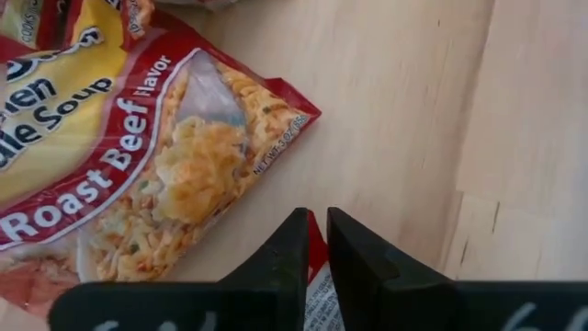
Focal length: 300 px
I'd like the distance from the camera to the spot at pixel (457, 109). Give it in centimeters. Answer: The spot at pixel (457, 109) sits about 14.2 centimetres away.
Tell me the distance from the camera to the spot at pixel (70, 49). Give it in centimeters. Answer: Somewhere near 10.6 centimetres.
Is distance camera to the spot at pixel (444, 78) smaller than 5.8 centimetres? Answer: nope
